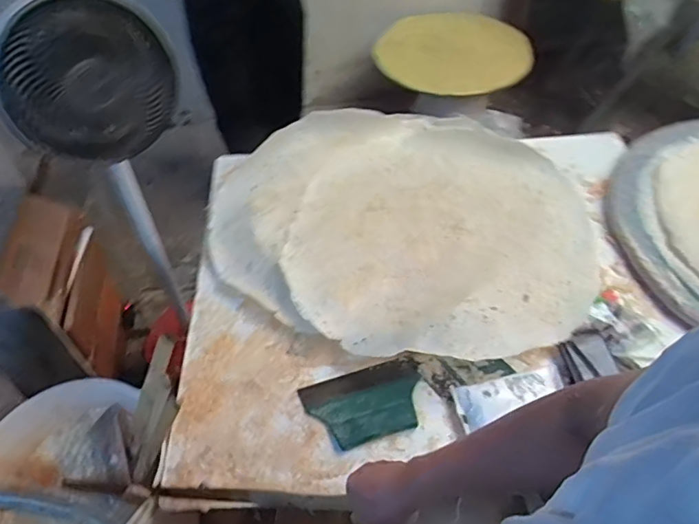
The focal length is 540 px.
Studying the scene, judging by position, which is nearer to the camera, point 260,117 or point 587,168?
point 587,168

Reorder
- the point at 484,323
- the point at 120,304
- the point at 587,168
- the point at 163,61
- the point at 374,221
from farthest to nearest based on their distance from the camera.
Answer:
the point at 120,304 > the point at 587,168 > the point at 374,221 > the point at 163,61 > the point at 484,323

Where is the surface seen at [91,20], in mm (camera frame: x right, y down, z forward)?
(-414, -387, 864)

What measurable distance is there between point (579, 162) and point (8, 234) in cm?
136.6

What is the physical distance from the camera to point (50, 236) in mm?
1381

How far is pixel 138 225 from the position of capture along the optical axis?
1284 millimetres

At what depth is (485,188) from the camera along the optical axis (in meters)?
1.10

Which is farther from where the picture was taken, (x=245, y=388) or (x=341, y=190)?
(x=341, y=190)

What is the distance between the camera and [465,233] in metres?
1.05

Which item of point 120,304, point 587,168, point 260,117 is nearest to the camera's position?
point 587,168

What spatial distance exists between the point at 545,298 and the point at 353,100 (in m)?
1.58

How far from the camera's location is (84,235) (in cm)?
140.2

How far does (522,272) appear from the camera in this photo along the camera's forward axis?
3.090ft

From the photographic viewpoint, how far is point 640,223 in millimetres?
1050

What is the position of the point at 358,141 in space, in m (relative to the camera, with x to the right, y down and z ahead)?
(0.021, -0.272, 1.215)

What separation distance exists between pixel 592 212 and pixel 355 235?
0.48m

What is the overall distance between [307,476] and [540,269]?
52.7 centimetres

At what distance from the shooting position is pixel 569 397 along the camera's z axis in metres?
0.46

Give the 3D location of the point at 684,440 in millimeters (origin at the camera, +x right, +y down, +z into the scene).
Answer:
(152, 81, 243)

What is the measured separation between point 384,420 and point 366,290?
0.24 m

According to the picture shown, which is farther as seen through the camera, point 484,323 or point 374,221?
point 374,221

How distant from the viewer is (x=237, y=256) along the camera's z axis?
3.375 feet

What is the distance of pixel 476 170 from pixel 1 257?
3.720 feet
